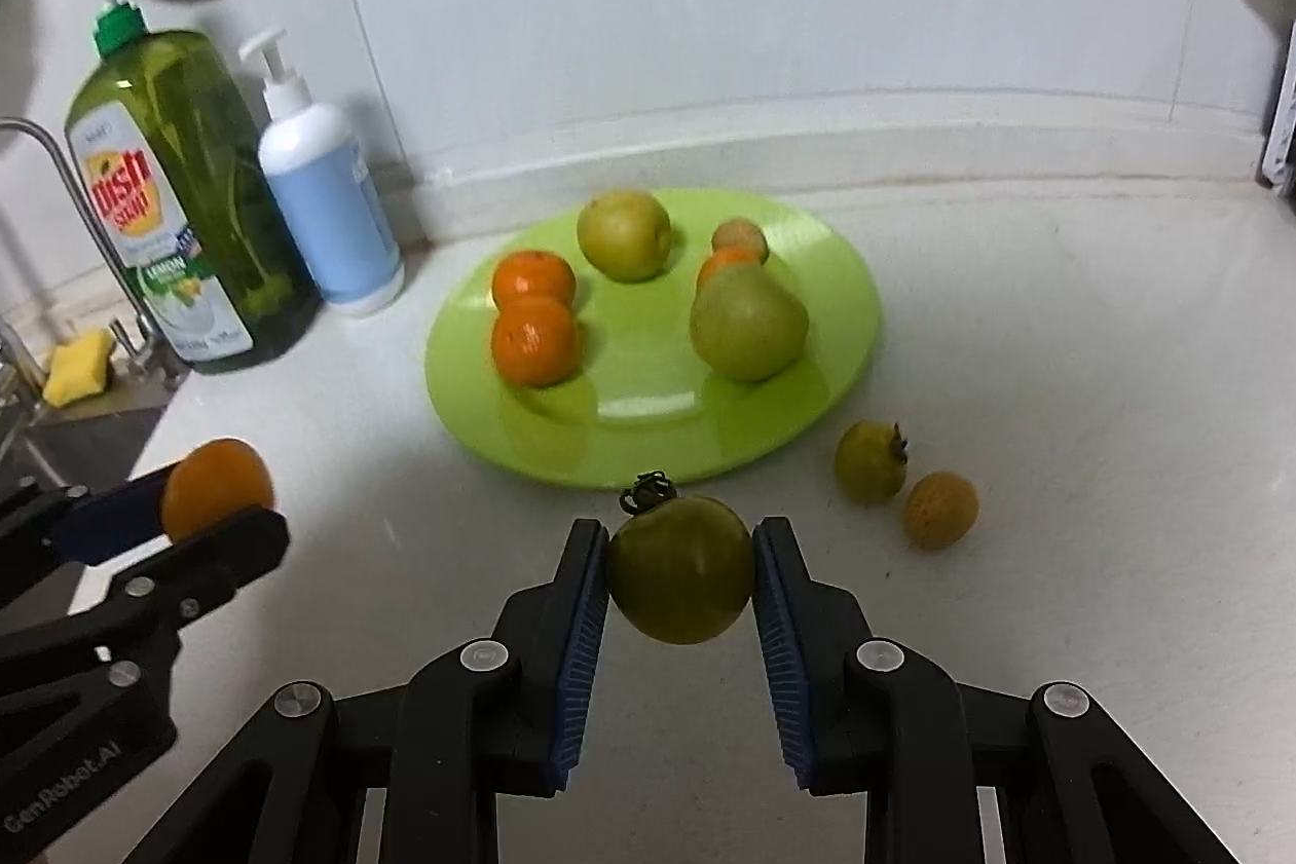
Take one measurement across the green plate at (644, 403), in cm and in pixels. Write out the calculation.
Actual size ≈ 21.5 cm
Edges: (429, 389), (876, 292)
Apparent size = √((876 - 429)² + (389 - 292)²) = 457 px
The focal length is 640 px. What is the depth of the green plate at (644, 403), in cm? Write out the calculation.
Depth = focal length · actual size / apparent size = 640 · 21.5 / 457 = 30.1 cm
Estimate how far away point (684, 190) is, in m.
0.382
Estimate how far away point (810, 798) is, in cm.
15.3
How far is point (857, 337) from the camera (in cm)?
27.0
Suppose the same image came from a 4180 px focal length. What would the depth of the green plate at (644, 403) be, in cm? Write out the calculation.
Depth = focal length · actual size / apparent size = 4180 · 21.5 / 457 = 196.7 cm
